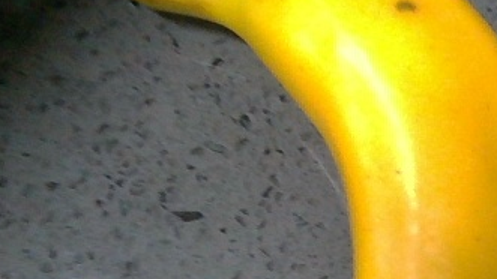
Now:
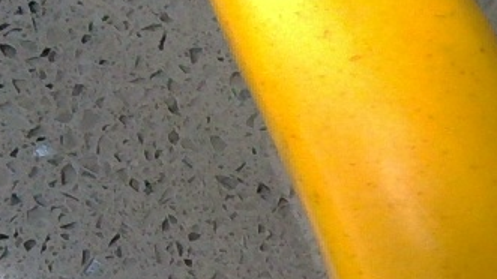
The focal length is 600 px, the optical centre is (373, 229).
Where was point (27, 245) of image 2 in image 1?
out of view
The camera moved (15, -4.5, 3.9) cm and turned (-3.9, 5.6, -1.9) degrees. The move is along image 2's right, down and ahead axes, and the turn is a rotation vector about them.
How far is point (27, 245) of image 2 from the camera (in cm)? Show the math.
Same point in image 1: out of view, so can't triangulate
Depth ≈ 10.6 cm
